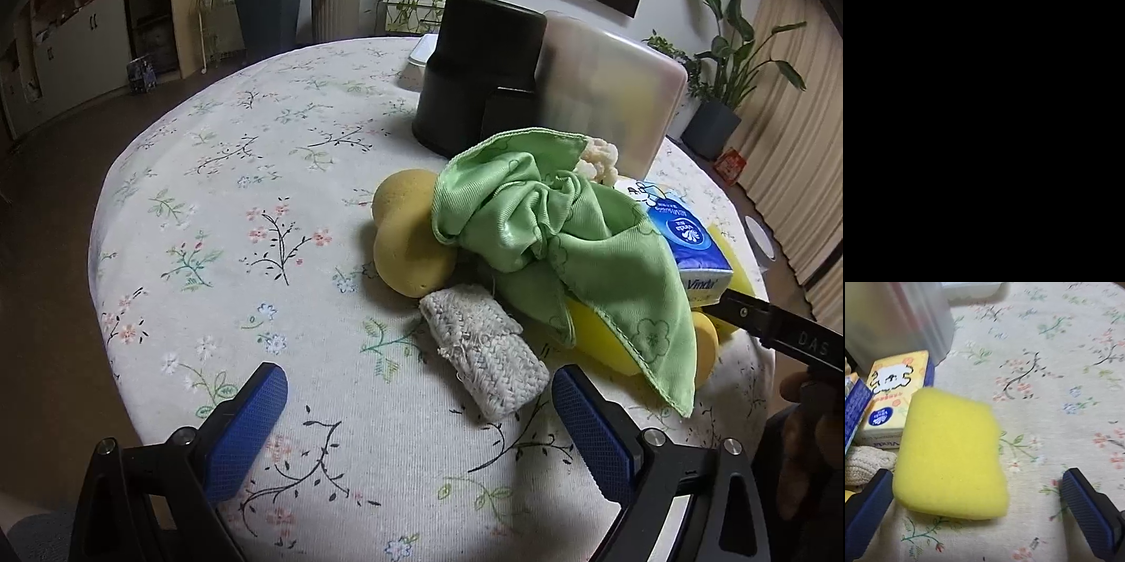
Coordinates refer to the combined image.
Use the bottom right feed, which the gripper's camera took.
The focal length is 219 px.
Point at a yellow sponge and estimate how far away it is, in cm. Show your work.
Location: (952, 458)
Opposite edges: (900, 445), (1000, 465)
Span in the image = √((1000 - 900)² + (465 - 445)²) = 102 px
Real span ≈ 5.2 cm
Depth = focal length × real span / span in the image = 219 × 5.2 / 102 = 11.2 cm
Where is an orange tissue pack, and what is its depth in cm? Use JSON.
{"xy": [894, 394], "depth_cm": 14.6}
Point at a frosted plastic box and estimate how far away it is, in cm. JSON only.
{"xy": [884, 305], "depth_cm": 14.0}
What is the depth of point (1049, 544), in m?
0.100
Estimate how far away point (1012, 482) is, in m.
0.125
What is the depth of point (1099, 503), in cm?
7.5
